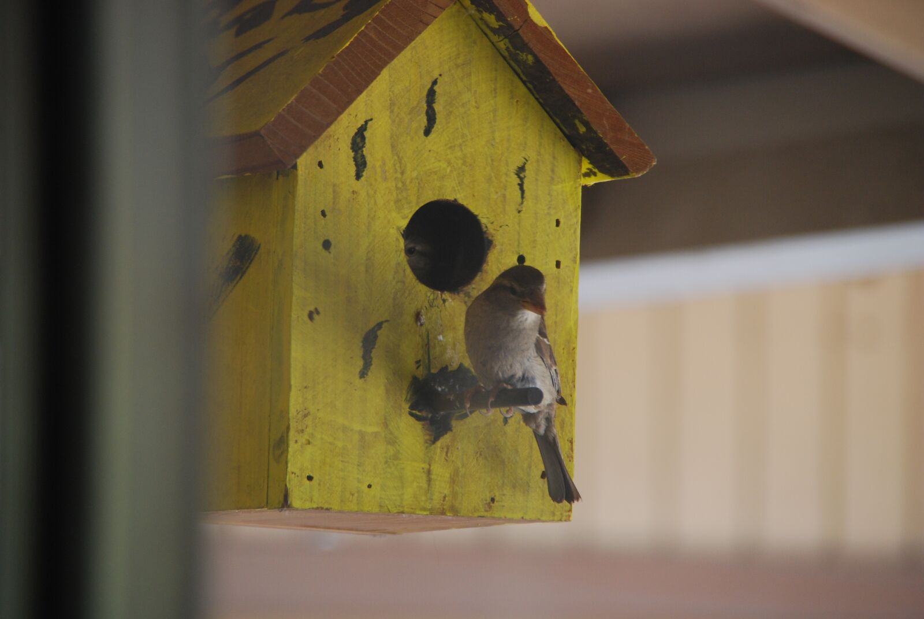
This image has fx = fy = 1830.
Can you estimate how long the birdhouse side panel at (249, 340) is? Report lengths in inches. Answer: About 6.8 inches, I think.
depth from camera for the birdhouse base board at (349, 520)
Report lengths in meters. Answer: Approximately 1.016 meters.
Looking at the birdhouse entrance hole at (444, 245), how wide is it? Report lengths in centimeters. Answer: My estimate is 4.8 centimeters.
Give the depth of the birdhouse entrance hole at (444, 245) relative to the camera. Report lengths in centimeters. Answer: 105.9 centimeters from the camera.
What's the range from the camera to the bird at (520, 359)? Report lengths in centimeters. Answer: I'd estimate 99.4 centimeters.
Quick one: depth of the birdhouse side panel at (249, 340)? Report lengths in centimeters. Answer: Roughly 96.0 centimeters from the viewpoint.
